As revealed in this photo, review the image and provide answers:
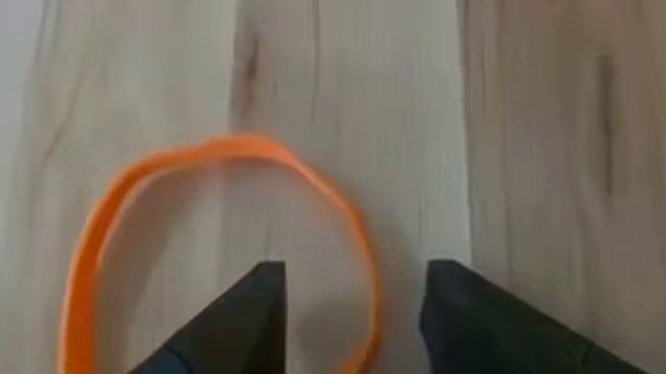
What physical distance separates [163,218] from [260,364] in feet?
0.171

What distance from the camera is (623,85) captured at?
116 millimetres

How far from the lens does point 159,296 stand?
0.115 meters

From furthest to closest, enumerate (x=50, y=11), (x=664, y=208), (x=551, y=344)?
(x=50, y=11)
(x=664, y=208)
(x=551, y=344)

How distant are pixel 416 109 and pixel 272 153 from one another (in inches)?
1.05

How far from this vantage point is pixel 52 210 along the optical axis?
0.122 m

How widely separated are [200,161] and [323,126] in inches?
0.92

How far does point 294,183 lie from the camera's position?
118mm

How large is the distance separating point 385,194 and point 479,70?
28mm

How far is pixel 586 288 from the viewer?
0.107 metres

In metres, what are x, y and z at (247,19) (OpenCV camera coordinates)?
(-0.017, -0.033, 0.130)

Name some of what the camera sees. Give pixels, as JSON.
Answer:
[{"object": "orange rubber band", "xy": [214, 280]}]

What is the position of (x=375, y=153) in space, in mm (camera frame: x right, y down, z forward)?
(7, -6, 118)

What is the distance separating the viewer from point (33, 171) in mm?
125

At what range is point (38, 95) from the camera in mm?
130

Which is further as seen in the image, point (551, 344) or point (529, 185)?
point (529, 185)

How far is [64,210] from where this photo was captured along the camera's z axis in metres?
0.122

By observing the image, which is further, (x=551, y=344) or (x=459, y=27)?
(x=459, y=27)
